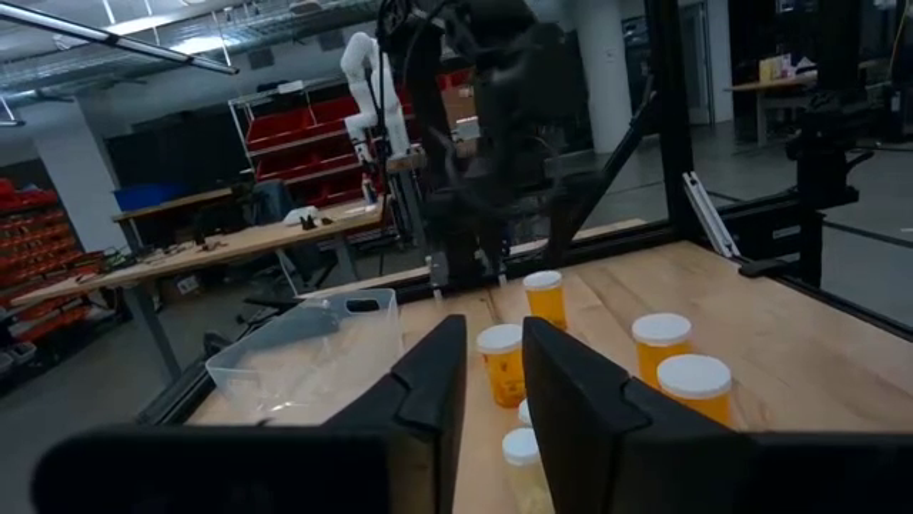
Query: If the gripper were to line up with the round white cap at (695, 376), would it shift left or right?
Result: right
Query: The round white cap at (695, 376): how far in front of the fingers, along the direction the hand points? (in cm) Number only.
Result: 16.7
